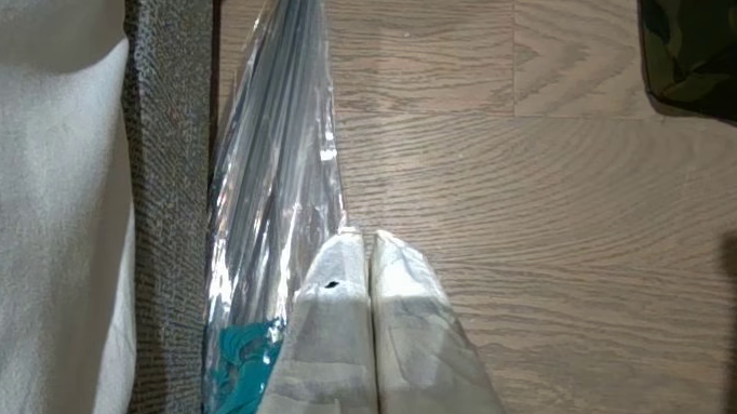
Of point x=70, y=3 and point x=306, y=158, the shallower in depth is point x=70, y=3.
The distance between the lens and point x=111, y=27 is 27 centimetres.
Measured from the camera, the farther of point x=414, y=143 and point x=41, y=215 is point x=414, y=143.
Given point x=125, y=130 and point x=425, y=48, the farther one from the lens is point x=425, y=48.
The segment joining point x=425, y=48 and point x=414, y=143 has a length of 9 centimetres.
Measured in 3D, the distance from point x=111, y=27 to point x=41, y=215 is 11 centimetres.
